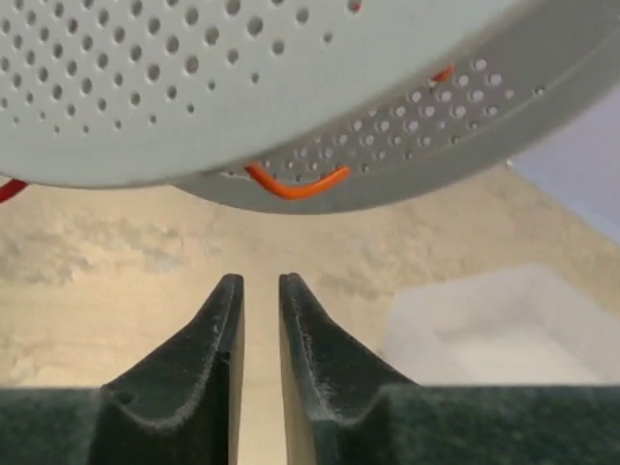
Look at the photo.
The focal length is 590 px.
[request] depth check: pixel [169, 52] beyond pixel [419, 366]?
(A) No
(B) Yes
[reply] A
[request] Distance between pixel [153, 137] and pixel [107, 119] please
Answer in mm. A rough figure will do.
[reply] 9 mm
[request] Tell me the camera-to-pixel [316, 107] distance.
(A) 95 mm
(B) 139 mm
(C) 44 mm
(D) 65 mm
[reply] D
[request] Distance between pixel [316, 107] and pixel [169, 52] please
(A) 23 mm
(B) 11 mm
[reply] A
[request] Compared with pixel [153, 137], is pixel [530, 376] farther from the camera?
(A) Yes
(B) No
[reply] A
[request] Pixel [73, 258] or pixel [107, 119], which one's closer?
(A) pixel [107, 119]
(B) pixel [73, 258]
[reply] A
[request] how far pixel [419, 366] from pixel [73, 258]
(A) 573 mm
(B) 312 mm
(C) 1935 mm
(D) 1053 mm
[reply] B
